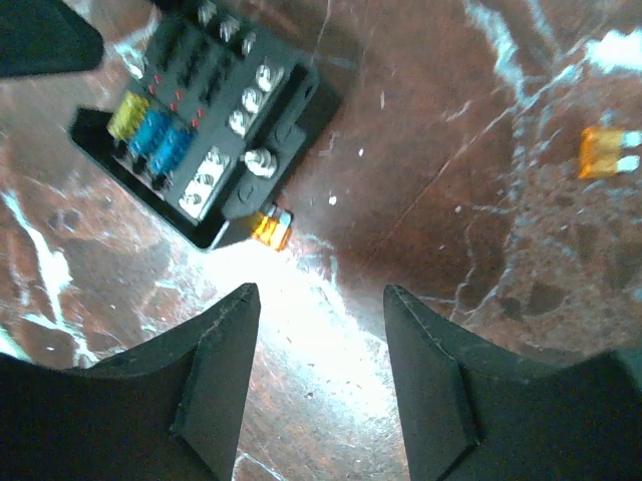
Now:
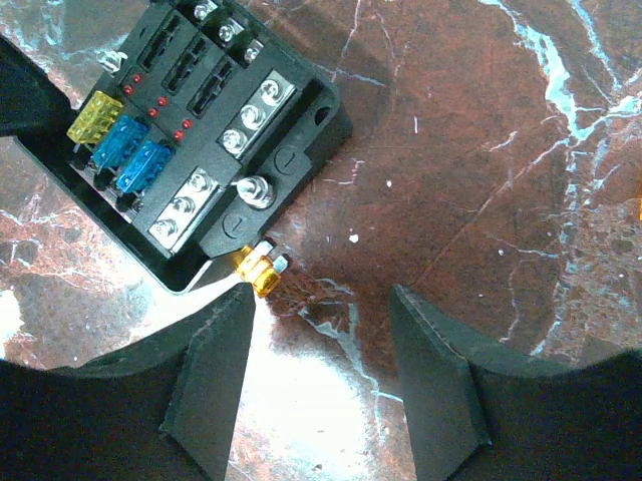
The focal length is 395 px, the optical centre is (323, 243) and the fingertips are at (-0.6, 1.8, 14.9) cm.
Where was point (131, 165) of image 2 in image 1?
[160, 152]
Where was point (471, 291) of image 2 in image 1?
[433, 244]
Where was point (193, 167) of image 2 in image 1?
[208, 147]
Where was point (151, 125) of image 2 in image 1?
[173, 117]
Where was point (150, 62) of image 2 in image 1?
[167, 65]
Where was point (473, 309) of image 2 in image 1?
[435, 259]
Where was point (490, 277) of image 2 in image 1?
[449, 231]
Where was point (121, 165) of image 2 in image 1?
[152, 153]
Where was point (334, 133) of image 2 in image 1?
[320, 108]
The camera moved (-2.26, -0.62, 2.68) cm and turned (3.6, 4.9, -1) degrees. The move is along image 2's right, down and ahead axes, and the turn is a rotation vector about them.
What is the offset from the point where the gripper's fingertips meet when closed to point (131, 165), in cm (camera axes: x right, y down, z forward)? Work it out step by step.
Same point in image 1: (160, 152)
Lens distortion: small
Without the rotation = (160, 152) rotated by (-3.6, -4.9, 1) degrees = (123, 172)
Shift in x = 123 - 131 = -8 px, too small to triangulate
Estimated depth ≈ 13.0 cm
Right of the camera = (x - centre x) * depth / focal length = (131 - 323) * 13.0 / 395 = -6.3 cm
Down from the camera = (y - centre y) * depth / focal length = (165 - 243) * 13.0 / 395 = -2.6 cm
Offset = (right, down, depth) - fingertips = (-6.3, -2.6, 13.0) - (-0.6, 1.8, 14.9) = (-5.7, -4.4, -1.9) cm
If I closed now, would that point be between the fingertips? no
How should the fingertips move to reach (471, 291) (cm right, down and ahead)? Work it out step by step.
Same point in image 1: (433, 244)
Lens distortion: small
Without the rotation = (433, 244) rotated by (-3.6, -4.9, 1) degrees = (397, 270)
Shift in x = 397 - 471 = -74 px
Pixels from centre = 397 - 323 = 74 px
Depth = (focal length * move right - pixels from centre * move ahead) / shift = (395 * (-2.26) - 74 * 2.68) / (-74) = (-892.7 - 198.32) / (-74) = -1091.02 / (-74) = 14.7 cm
Right of the camera = (x - centre x) * depth / focal length = (471 - 323) * 14.7 / 395 = 5.5 cm
Down from the camera = (y - centre y) * depth / focal length = (291 - 243) * 14.7 / 395 = 1.8 cm
Offset = (right, down, depth) - fingertips = (5.5, 1.8, 14.7) - (-0.6, 1.8, 14.9) = (6.1, 0.0, -0.2) cm
If I closed now, would that point be between the fingertips? no
